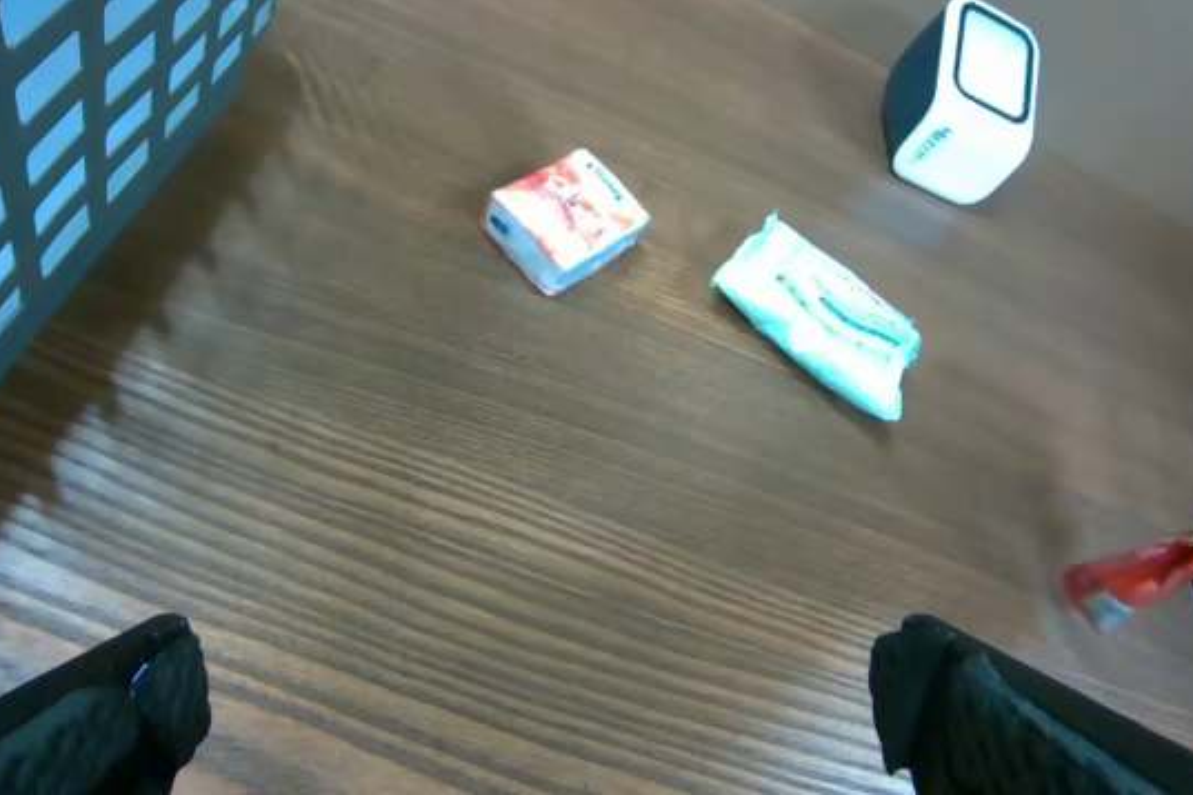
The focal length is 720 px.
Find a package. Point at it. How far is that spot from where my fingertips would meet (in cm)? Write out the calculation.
Where the fingertips would meet: pixel (543, 652), depth ≈ 9.5 cm
Package: pixel (803, 298), depth ≈ 38.7 cm
Ahead = object depth - fingertip depth = 38.7 - 9.5 = 29.2 cm
Right of the fingertips ≈ 13.6 cm
Down from the fingertips ≈ -8.7 cm
Straight-line distance = sqrt(ahead^2 + right^2 + down^2) = sqrt(29.2^2 + 13.6^2 + (-8.7)^2) = 33.4 cm
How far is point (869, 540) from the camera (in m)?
0.36
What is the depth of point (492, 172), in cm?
38.7
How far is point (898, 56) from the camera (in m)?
0.62
